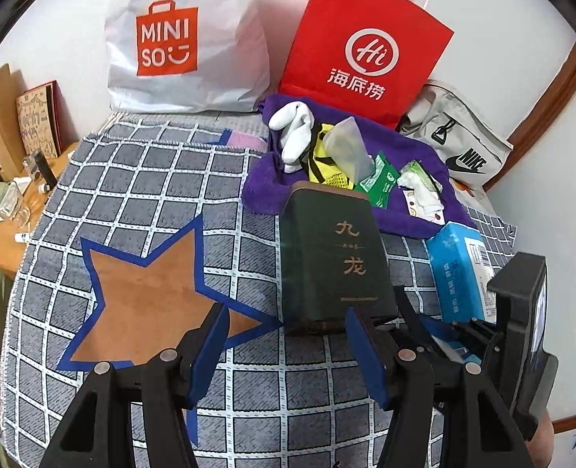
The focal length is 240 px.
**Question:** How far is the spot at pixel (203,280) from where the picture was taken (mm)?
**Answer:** 191 millimetres

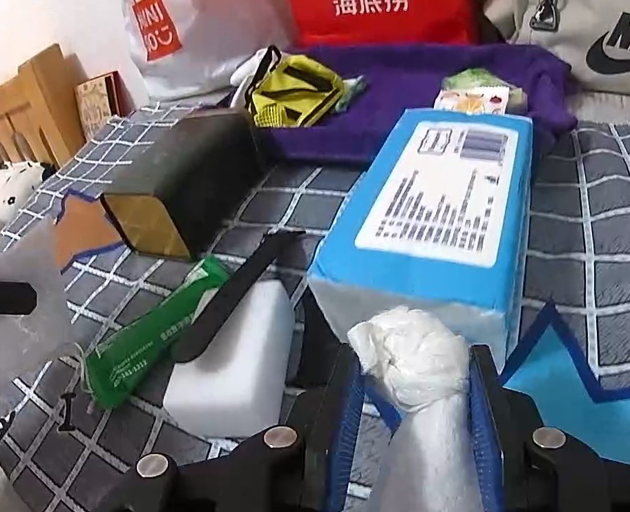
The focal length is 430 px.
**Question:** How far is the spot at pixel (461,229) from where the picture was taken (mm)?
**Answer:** 181 millimetres

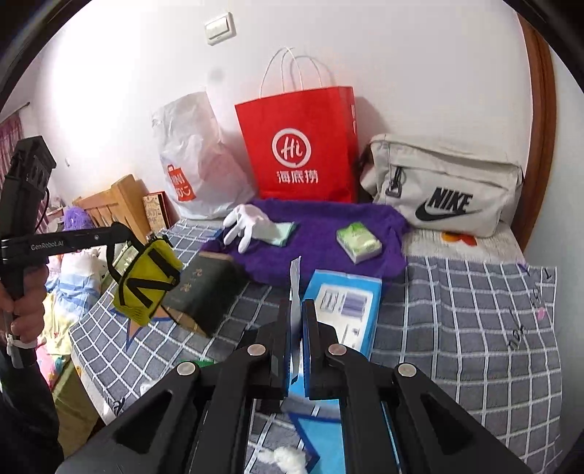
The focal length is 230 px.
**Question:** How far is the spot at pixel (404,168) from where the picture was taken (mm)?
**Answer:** 366 millimetres

